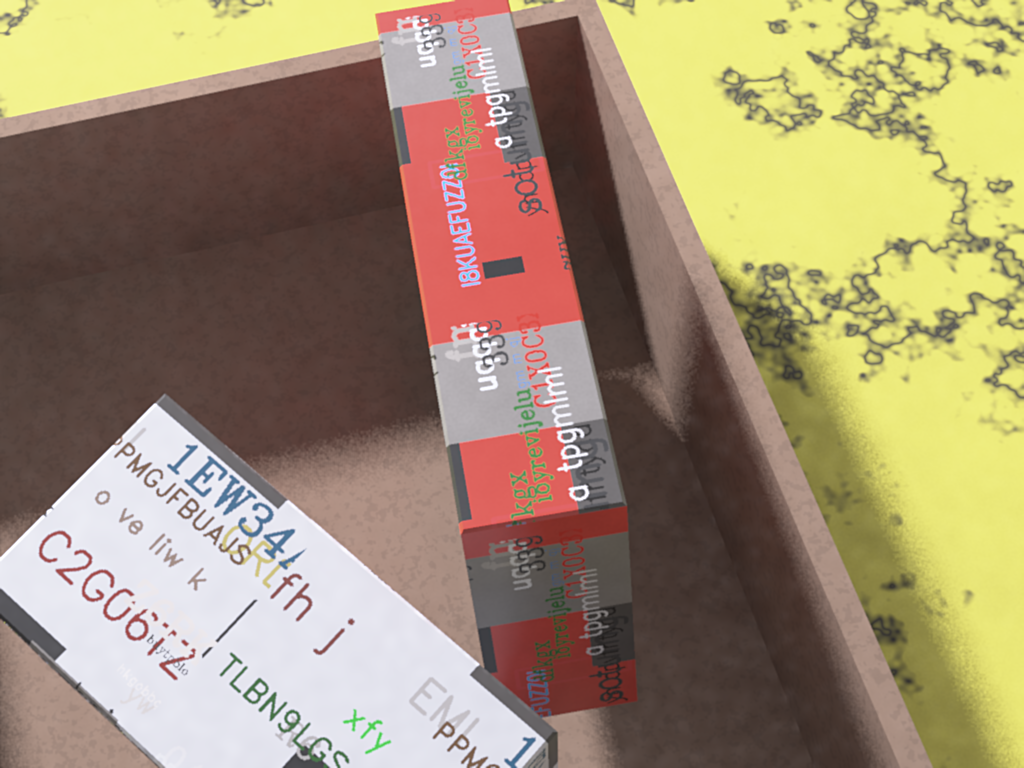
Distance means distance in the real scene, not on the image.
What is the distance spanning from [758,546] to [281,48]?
276 millimetres

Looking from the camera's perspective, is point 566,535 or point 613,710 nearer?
point 566,535

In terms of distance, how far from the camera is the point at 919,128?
0.681 meters

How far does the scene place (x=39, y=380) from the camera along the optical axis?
618 mm

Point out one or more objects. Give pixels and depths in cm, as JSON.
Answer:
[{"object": "box", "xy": [510, 362], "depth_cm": 45.7}]

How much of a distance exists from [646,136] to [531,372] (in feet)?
0.486

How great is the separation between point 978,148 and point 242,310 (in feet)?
0.851

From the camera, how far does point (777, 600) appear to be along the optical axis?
540 mm

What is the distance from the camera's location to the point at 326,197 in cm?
64.4

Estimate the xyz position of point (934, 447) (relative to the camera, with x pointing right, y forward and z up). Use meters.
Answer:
(0.132, 0.606, -0.020)

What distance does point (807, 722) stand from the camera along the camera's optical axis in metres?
0.539

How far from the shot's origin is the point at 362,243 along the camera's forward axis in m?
0.649

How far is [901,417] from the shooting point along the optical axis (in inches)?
24.11

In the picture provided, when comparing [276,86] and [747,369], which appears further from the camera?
[276,86]

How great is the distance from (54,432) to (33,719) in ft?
0.319

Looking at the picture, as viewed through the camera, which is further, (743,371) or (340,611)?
(743,371)

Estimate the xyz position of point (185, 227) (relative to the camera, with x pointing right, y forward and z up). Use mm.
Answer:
(-107, 637, 51)

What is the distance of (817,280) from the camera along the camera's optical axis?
64.3 cm
